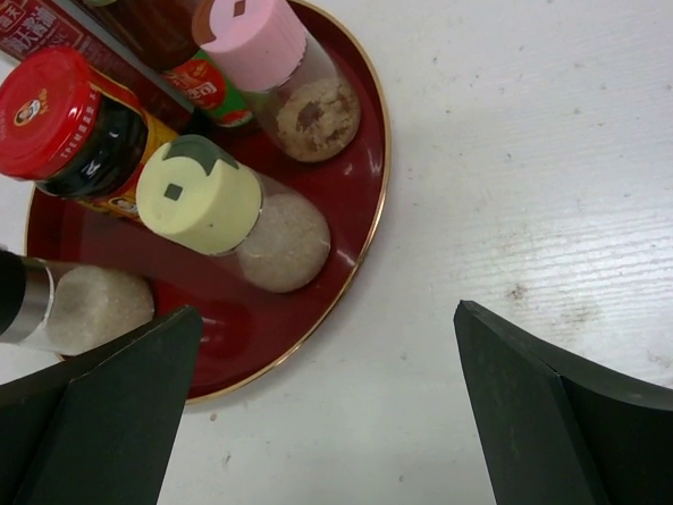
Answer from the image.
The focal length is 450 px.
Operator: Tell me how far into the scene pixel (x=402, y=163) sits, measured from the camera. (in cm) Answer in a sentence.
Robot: Pixel (x=402, y=163) appears at a camera distance of 28.2 cm.
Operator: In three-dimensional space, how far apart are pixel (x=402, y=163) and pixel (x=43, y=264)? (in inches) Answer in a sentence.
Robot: The segment joining pixel (x=402, y=163) and pixel (x=43, y=264) has a length of 8.7 in.
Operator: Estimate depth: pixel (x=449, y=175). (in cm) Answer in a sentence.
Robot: Pixel (x=449, y=175) has a depth from the camera of 26.9 cm.
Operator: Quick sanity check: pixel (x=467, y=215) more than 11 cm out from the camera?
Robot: yes
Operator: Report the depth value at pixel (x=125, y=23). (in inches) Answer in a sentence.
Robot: Seen from the camera, pixel (x=125, y=23) lies at a depth of 8.9 in.
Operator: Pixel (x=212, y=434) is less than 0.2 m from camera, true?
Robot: no
